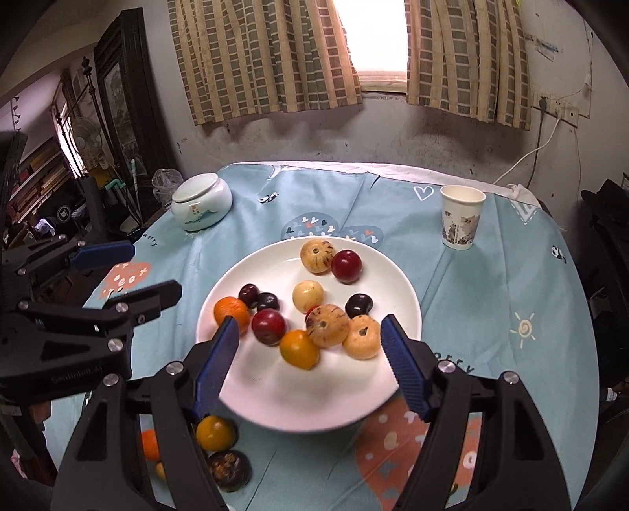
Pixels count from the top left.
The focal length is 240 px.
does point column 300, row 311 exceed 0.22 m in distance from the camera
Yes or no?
yes

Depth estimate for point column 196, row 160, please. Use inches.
52.9 in

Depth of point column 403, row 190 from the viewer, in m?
0.442 m

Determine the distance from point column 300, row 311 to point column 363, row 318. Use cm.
7.7 cm

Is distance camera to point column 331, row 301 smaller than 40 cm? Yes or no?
yes

